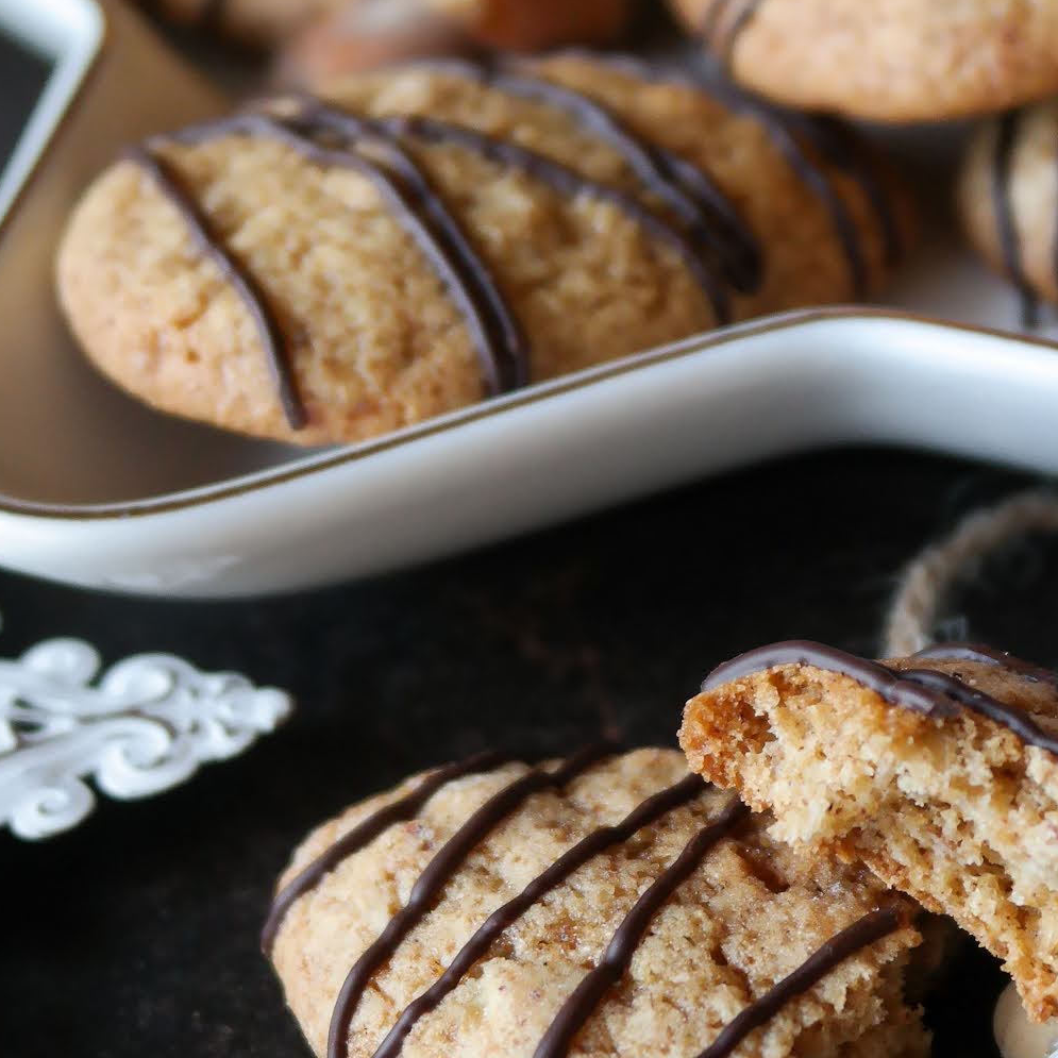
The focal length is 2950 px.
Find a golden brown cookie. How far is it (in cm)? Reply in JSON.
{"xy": [456, 242], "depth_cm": 24.9}
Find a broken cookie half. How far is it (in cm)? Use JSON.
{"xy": [606, 1026], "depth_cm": 20.7}
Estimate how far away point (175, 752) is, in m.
0.245
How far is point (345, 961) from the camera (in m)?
0.217
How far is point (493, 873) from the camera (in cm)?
21.7
